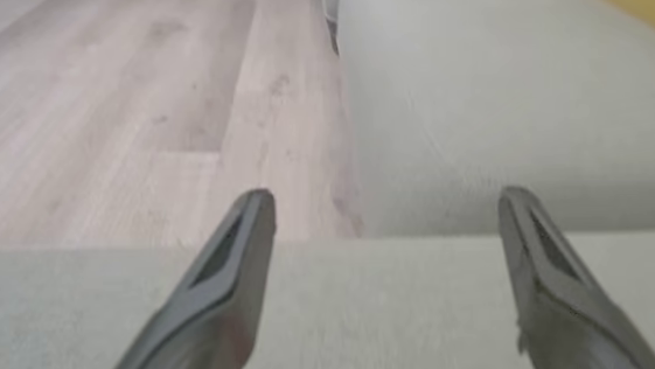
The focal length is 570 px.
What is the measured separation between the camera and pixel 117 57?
1624mm

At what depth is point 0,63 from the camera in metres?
1.547

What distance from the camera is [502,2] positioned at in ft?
3.198

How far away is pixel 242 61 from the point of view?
1.651m

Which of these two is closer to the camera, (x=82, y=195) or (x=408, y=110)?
(x=408, y=110)

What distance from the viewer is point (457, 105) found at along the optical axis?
0.648 meters

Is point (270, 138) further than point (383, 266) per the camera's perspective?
Yes

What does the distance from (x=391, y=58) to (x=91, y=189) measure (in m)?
0.611

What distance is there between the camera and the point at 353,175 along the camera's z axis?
1163mm

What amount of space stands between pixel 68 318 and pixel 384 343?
0.176 metres

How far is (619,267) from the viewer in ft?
1.244

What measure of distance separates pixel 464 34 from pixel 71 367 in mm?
694

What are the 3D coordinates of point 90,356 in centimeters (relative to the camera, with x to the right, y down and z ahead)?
(-12.0, 8.8, 30.5)

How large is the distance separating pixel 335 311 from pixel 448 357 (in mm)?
71

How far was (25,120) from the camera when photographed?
129.0 cm

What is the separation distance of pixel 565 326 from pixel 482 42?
0.777m

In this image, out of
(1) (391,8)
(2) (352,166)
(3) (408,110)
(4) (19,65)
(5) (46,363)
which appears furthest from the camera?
(4) (19,65)

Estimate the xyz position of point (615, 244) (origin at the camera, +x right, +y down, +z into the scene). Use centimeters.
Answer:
(21.9, 4.6, 41.8)

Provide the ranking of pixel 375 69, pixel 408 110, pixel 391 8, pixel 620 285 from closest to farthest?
pixel 620 285 → pixel 408 110 → pixel 375 69 → pixel 391 8

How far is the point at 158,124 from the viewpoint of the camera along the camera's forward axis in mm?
1304

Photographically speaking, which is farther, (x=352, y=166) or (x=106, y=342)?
(x=352, y=166)

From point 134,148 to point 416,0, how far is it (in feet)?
2.113

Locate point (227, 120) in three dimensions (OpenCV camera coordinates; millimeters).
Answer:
(-230, -149, 1342)
